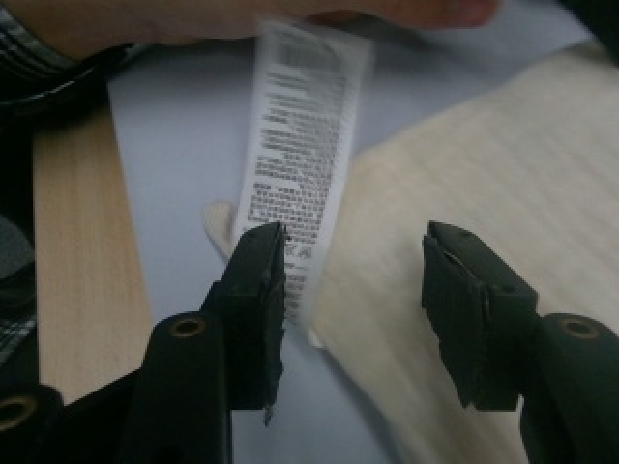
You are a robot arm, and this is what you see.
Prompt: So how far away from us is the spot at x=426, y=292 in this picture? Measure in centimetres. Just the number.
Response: 9.4

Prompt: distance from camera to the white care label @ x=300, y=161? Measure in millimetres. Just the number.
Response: 153

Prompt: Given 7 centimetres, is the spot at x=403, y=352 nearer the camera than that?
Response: nope

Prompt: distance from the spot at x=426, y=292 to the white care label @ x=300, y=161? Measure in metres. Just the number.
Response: 0.077

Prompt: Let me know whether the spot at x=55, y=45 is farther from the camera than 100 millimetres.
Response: yep

